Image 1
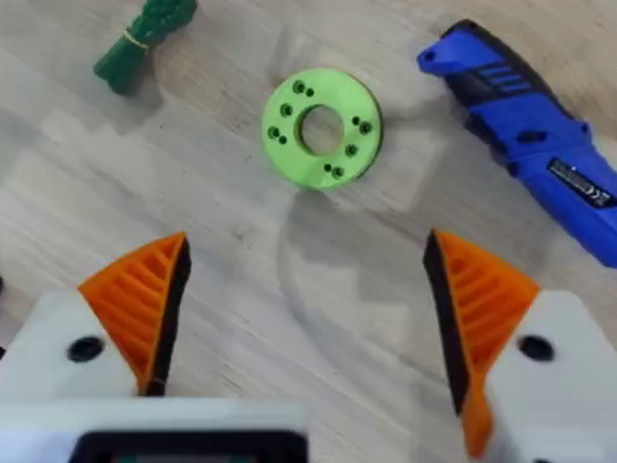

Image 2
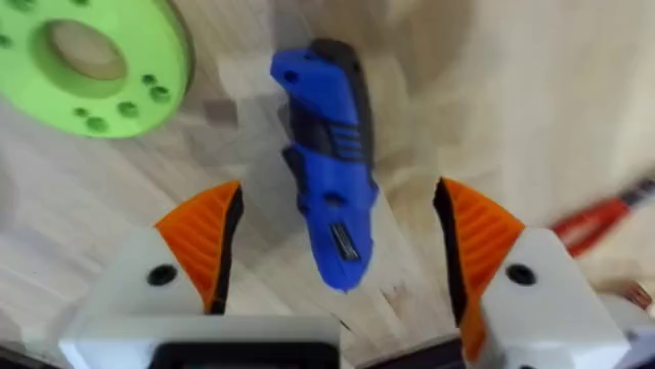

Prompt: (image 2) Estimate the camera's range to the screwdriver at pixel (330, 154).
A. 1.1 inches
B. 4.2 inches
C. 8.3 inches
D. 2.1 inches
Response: C.

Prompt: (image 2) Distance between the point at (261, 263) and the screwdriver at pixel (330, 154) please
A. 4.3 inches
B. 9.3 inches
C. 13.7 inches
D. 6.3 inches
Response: D.

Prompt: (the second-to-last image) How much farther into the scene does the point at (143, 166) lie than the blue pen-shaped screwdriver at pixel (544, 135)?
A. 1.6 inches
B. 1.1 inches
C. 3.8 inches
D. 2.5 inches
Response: C.

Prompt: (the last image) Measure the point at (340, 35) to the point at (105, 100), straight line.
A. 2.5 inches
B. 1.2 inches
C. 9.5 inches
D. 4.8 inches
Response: D.

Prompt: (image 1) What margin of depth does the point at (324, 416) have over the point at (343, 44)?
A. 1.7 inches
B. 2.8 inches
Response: B.

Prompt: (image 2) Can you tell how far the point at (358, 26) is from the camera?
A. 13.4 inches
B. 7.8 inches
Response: B.

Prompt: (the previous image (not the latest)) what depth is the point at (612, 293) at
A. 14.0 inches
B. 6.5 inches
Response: A.

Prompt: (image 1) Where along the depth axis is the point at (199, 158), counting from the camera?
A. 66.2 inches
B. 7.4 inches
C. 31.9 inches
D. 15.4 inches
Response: D.

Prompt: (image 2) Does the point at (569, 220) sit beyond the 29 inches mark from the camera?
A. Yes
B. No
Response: B.

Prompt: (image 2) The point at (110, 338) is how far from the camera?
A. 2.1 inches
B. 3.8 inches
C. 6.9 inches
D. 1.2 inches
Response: B.

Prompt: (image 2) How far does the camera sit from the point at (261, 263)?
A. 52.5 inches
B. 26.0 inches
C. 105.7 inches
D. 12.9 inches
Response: D.

